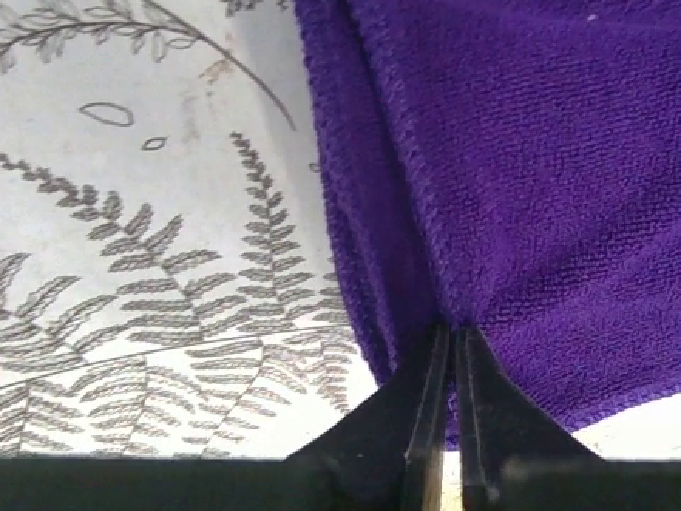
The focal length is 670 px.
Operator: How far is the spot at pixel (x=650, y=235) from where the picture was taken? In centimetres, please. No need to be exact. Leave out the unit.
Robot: 14
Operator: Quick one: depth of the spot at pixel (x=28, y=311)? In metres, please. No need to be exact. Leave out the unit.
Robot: 0.15
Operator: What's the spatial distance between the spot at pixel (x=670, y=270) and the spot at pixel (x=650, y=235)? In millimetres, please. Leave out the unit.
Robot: 14
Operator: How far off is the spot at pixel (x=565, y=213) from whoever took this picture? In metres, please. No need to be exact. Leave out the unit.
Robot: 0.14
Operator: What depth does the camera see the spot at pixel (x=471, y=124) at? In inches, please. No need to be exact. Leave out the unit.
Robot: 5
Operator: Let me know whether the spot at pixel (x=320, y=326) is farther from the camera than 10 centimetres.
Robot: Yes
